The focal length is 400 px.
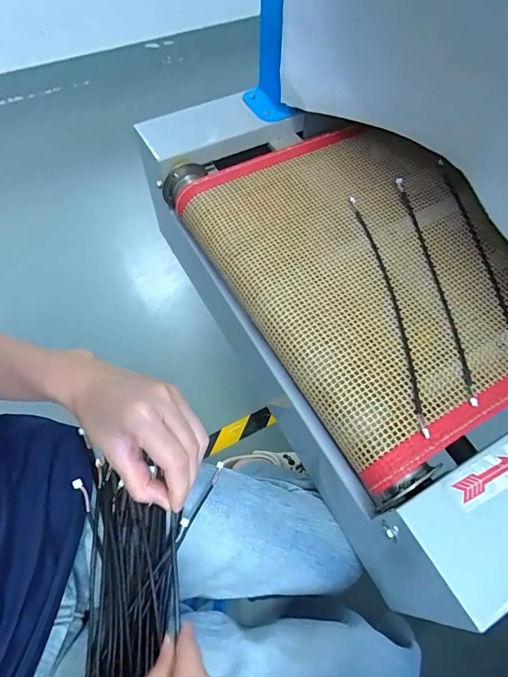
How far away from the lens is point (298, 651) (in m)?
0.36

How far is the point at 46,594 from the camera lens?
0.973 feet

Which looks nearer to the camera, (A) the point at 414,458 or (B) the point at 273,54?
(A) the point at 414,458

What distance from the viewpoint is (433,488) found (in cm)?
30.1

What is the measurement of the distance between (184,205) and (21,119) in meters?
1.63

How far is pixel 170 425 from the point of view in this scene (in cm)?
25.6

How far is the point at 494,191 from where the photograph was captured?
418 millimetres

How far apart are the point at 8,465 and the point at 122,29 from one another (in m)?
1.55

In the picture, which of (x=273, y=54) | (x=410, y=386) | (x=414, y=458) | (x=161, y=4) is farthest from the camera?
(x=161, y=4)

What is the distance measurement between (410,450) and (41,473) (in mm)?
317

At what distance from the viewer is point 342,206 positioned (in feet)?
1.53

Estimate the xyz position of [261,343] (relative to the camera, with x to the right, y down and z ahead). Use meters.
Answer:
(0.008, 0.005, 0.441)

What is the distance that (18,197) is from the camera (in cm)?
175.9

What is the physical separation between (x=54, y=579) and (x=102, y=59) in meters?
1.97

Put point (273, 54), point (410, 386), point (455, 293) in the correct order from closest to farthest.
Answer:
1. point (410, 386)
2. point (455, 293)
3. point (273, 54)

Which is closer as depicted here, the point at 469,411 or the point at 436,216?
the point at 469,411

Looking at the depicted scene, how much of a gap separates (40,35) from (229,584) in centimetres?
201.3

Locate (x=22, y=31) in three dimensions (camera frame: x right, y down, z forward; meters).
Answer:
(-0.921, -1.225, 1.603)

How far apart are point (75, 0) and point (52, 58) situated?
0.29 m

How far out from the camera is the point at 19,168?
1.72 metres

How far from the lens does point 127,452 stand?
0.26 metres

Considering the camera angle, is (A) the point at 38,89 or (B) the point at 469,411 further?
(A) the point at 38,89

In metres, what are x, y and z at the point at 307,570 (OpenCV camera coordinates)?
(0.057, 0.246, 0.426)
